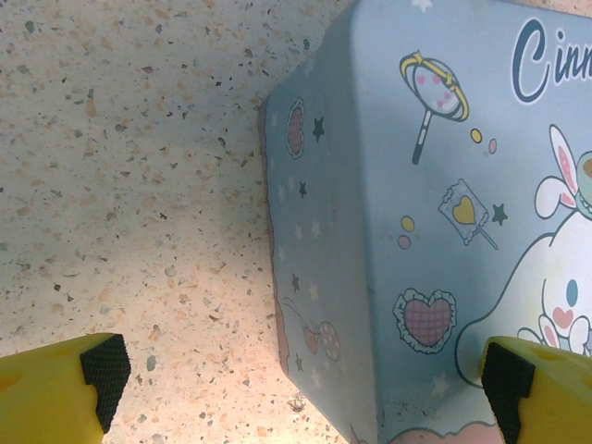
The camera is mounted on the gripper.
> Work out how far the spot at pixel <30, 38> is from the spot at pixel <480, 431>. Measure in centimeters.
around 17.7 cm
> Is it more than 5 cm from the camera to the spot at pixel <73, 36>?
yes
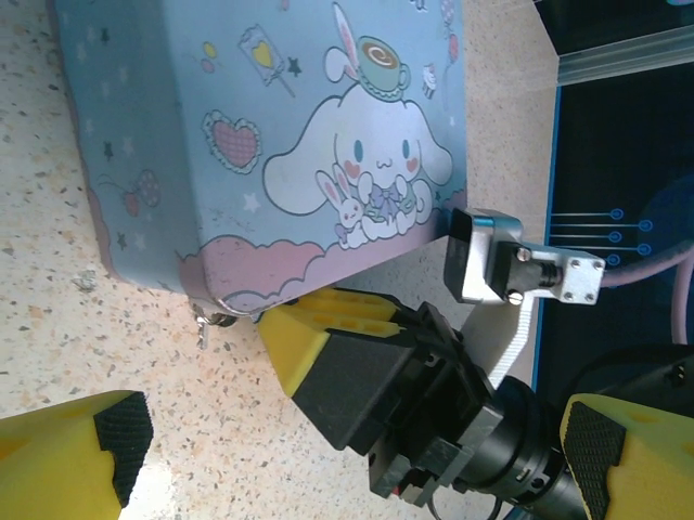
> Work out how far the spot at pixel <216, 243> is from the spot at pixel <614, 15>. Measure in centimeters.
around 75.2 cm
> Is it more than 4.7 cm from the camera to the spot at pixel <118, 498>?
yes
